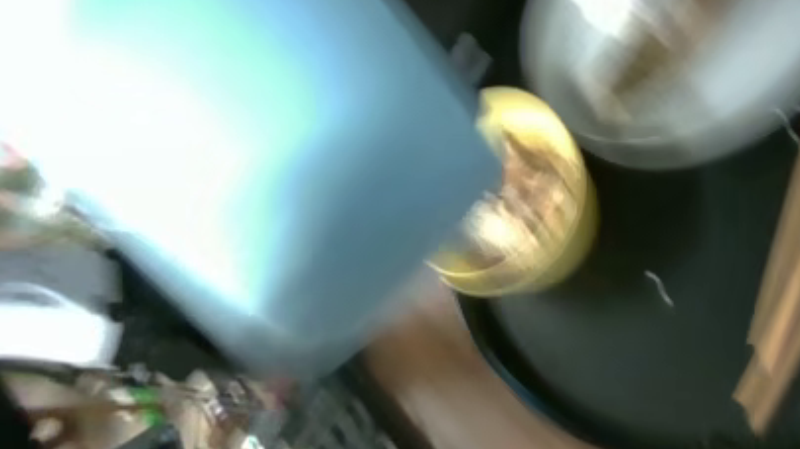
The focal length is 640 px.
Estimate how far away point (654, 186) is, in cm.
37.8
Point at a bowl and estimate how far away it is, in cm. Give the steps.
Position in the image: (528, 196)
Endpoints: (498, 295), (554, 112)
Span in pixels = √((554 - 498)² + (295 - 112)²) = 191 px
True span ≈ 11.8 cm
Distance from the camera = focal length · true span / span in pixels = 640 · 11.8 / 191 = 39.5 cm
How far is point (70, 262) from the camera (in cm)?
40.1
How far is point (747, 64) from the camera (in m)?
0.36
